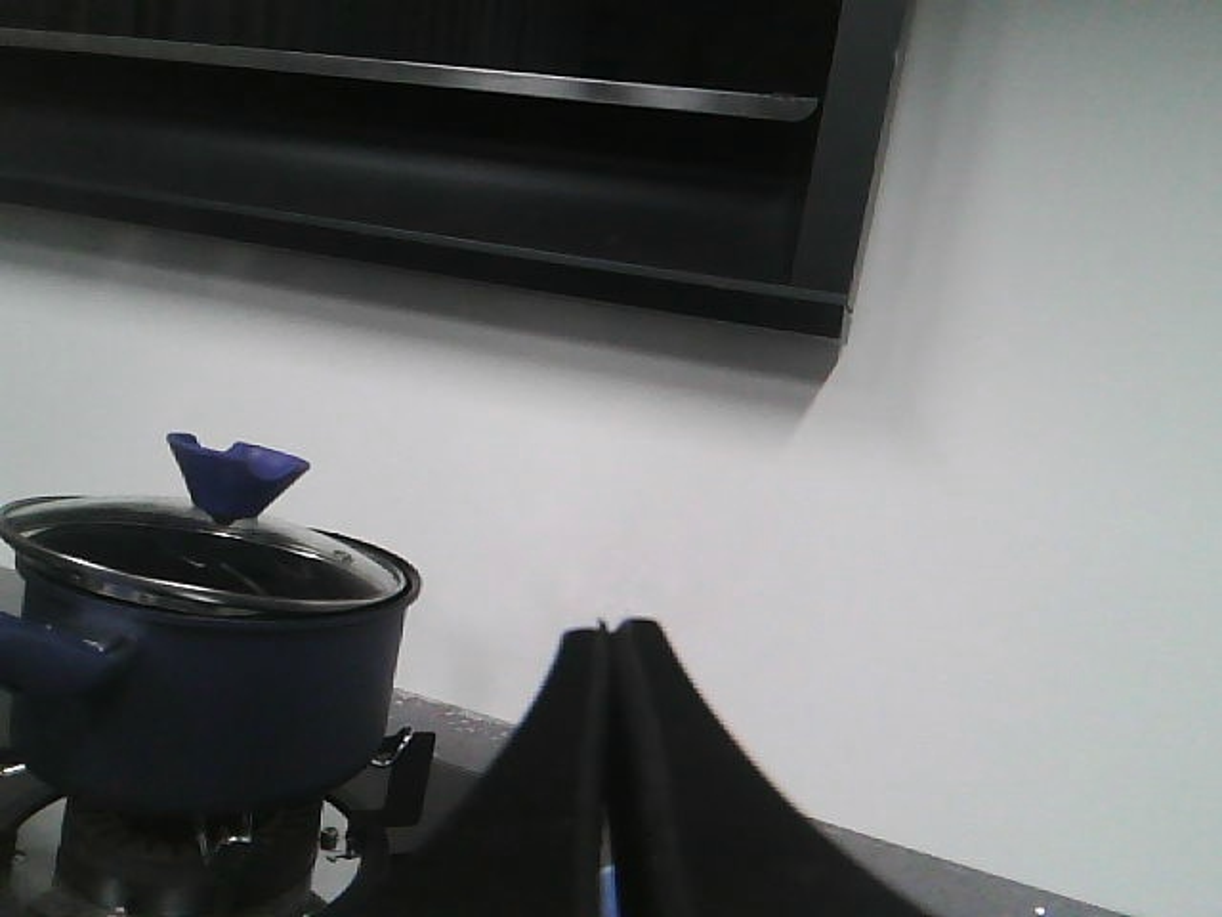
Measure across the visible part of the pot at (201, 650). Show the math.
True size ~ 14.7 cm
Opposite edges: (210, 449), (210, 812)
Size in the image = 812 - 449 = 363 px
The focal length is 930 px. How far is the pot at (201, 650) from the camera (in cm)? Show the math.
Distance = focal length * true size / size in the image = 930 * 14.7 / 363 = 37.7 cm
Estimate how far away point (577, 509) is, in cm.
66.1
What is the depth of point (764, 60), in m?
0.572
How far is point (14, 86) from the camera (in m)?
0.779
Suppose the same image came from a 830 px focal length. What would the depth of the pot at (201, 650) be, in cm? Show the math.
Distance = focal length * true size / size in the image = 830 * 14.7 / 363 = 33.6 cm
